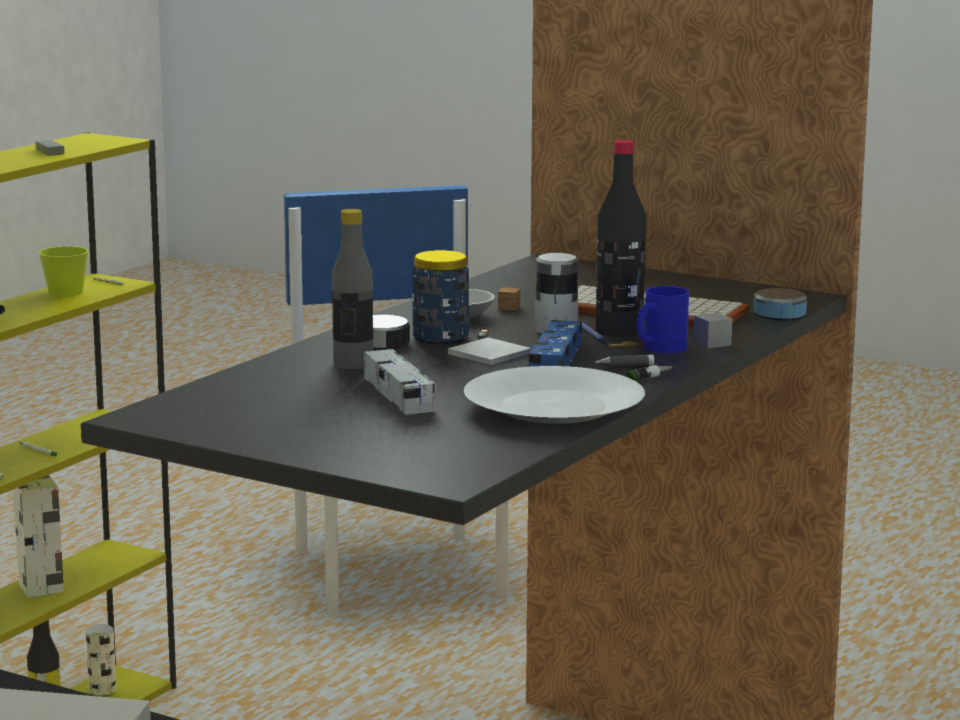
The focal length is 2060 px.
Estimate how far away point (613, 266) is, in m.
3.187
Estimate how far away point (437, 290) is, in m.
3.139
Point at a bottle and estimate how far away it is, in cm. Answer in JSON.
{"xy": [352, 296], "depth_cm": 300.3}
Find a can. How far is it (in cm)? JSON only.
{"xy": [390, 332], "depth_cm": 312.7}
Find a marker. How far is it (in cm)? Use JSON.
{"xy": [647, 372], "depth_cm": 297.9}
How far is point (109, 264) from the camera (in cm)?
751.2
